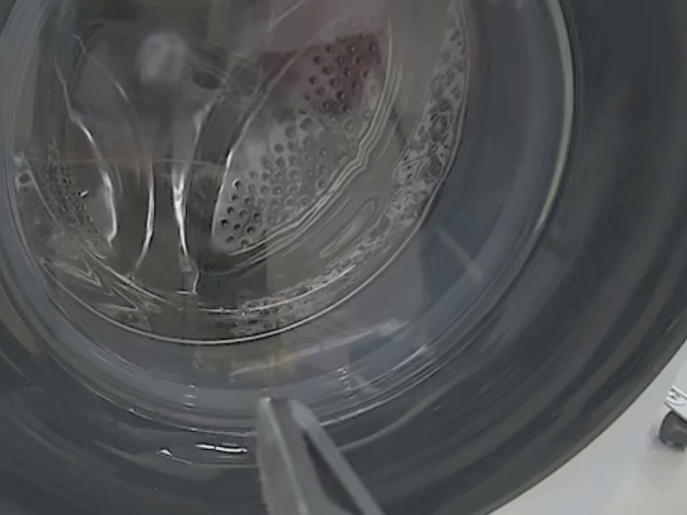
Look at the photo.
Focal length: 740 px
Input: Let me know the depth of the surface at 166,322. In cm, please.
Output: It's about 42.9 centimetres away.
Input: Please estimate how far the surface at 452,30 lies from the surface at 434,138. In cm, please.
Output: Best guess: 5.8 centimetres.
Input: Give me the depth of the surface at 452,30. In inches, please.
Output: Roughly 16.2 inches from the viewpoint.
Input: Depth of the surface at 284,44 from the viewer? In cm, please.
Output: 39.4 centimetres from the camera.
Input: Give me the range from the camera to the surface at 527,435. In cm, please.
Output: Estimated at 48.6 centimetres.
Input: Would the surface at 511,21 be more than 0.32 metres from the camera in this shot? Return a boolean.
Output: True
